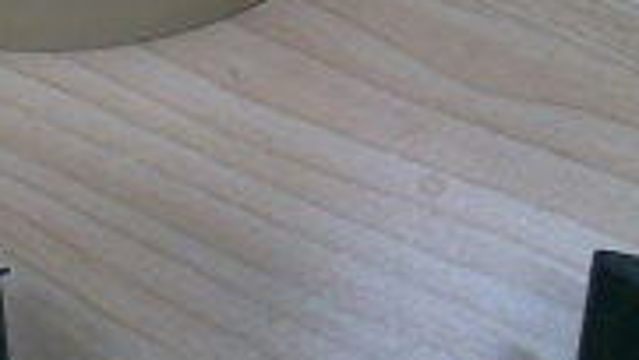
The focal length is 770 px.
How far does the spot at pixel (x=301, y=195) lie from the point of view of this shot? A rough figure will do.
Roughly 12 centimetres
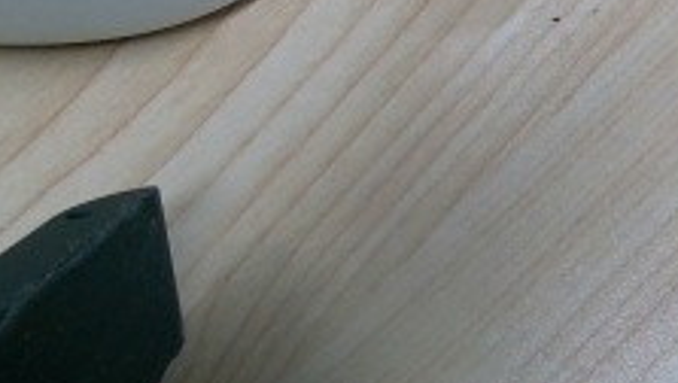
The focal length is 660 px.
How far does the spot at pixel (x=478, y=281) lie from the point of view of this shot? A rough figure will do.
Roughly 10 centimetres
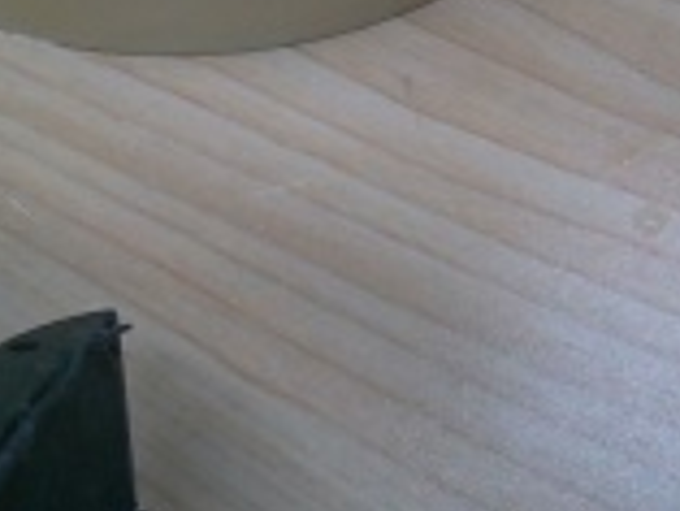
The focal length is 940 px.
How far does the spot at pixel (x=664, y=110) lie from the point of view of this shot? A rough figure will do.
Roughly 13 centimetres
